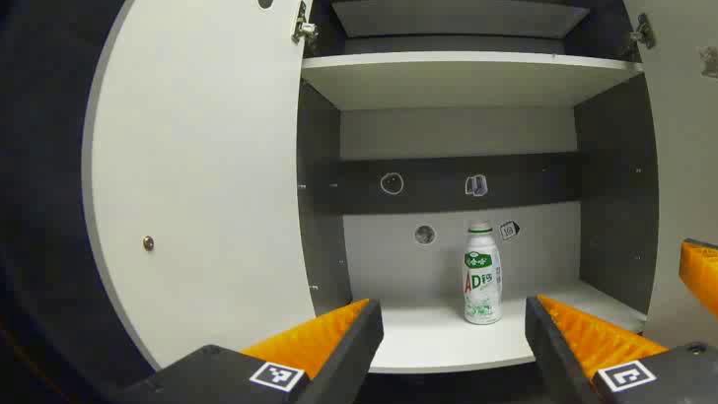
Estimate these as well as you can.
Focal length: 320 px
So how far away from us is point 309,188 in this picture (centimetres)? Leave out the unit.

45.5

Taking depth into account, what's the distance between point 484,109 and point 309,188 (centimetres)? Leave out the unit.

38.2

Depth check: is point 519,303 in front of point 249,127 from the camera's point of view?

no

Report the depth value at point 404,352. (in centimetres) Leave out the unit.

42.8

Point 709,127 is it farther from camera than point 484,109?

no

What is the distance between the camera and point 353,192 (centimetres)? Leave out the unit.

62.5

